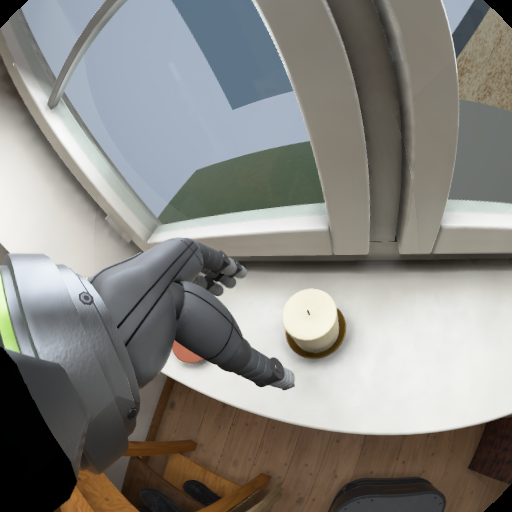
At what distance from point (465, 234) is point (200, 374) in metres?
0.470

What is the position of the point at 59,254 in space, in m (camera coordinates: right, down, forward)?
(-0.456, -0.003, 0.325)

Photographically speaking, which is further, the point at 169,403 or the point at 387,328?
the point at 169,403

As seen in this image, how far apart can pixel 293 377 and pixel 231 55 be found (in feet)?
34.933

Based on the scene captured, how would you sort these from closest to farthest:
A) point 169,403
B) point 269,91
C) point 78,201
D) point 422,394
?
point 422,394 → point 78,201 → point 169,403 → point 269,91

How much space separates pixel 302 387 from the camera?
9.65 inches

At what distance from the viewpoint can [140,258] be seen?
7.4 cm

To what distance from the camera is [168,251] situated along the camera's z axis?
86 mm

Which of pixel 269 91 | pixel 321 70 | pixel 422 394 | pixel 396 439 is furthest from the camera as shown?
pixel 269 91

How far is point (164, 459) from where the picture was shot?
72.0cm

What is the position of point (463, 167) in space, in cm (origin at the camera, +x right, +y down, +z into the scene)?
(320.0, -136.5, 180.3)

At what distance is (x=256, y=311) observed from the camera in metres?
0.355

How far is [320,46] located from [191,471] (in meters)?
1.334

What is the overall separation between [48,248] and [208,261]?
1.543ft

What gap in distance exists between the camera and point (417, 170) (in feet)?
0.499

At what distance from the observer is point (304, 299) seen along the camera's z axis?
0.815ft

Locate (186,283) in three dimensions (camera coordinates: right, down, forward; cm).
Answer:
(-2.8, 1.1, 7.8)

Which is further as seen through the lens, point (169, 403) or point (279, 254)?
point (169, 403)

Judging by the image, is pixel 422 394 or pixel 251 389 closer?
pixel 422 394

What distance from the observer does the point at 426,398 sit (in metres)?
0.158

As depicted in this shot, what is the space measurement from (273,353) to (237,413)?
865 mm

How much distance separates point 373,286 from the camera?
0.297 metres

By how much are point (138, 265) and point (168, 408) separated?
1396 mm
